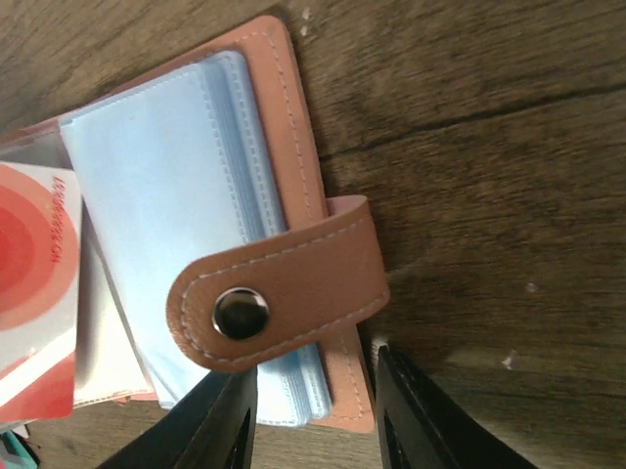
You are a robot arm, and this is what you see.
Measured against the card holder at column 318, row 273, the red VIP card falls to the left in the image.
toward the red VIP card, the camera-relative depth direction for the card holder at column 318, row 273: farther
Vertical direction in the photo, the red VIP card to the card holder at column 318, row 273: down.
